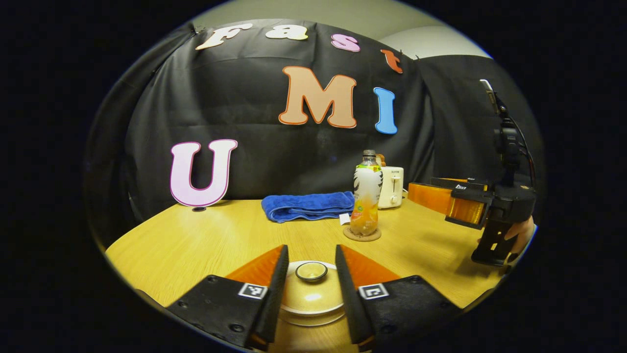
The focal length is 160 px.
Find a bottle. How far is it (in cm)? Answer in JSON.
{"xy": [369, 174], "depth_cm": 27.4}
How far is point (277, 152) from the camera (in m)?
0.590
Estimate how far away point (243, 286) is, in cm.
6.1
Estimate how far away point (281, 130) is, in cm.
57.1
